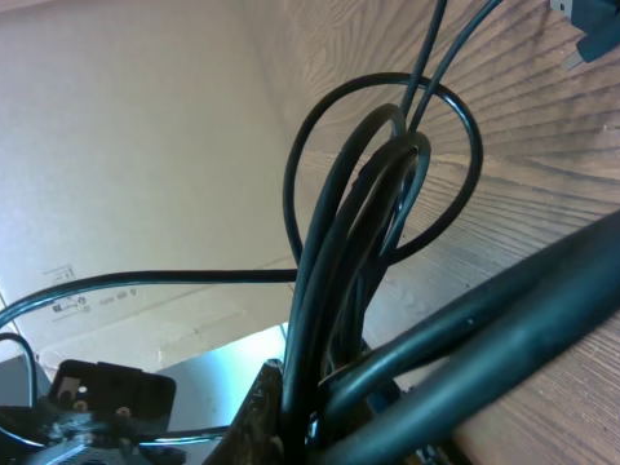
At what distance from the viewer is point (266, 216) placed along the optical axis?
855mm

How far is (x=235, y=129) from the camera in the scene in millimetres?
833

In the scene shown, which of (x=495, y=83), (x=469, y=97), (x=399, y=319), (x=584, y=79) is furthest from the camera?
(x=399, y=319)

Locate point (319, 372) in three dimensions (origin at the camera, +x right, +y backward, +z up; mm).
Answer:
(2, -77, -26)

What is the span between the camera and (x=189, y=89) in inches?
32.04

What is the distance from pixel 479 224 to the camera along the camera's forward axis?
263 millimetres

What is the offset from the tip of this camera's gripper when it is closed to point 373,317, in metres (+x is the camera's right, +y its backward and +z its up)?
(0.096, -0.544, -0.095)

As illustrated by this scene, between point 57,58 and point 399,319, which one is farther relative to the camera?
point 57,58

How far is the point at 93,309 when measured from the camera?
80.6 centimetres

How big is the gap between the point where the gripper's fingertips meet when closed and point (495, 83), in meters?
0.178

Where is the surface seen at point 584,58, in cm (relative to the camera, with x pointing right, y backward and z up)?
(10.3, -15.2, 6.5)

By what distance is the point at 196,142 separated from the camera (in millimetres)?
823

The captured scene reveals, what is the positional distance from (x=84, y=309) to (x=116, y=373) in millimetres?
635

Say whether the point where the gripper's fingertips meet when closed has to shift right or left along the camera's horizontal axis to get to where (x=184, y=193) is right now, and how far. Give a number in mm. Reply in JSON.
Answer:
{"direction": "left", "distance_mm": 248}

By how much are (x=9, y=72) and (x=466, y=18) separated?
2.809 feet

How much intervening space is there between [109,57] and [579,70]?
836mm

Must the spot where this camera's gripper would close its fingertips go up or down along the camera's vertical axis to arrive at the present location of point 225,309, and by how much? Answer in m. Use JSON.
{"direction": "down", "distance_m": 0.120}

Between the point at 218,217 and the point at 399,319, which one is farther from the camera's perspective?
the point at 218,217

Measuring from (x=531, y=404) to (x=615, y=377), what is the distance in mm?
95

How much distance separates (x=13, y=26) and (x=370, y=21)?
761mm

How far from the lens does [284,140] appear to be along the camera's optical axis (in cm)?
84.9

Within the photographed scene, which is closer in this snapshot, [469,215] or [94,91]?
[469,215]

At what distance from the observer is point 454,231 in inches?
11.78

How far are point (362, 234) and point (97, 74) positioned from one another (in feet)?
2.841

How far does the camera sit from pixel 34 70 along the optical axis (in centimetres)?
77.1

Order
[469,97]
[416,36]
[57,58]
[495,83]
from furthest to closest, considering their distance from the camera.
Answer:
[57,58] → [416,36] → [469,97] → [495,83]

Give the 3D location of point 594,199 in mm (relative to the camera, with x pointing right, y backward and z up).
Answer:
(119, -171, 14)
